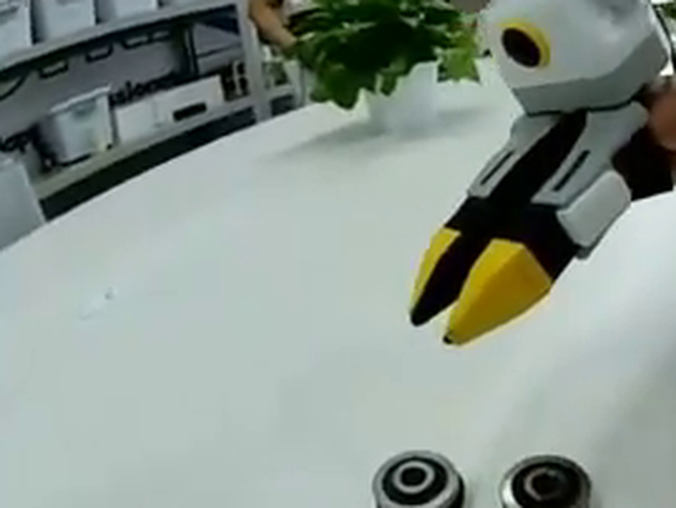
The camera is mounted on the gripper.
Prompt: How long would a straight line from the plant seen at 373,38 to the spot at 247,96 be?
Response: Best guess: 86.5 in.

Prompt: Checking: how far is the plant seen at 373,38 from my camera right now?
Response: The camera is 35.4 in from the plant seen at 373,38.

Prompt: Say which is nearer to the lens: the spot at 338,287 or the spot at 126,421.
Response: Looks like the spot at 126,421.

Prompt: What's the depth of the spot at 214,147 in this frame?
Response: The spot at 214,147 sits about 52.1 in away.

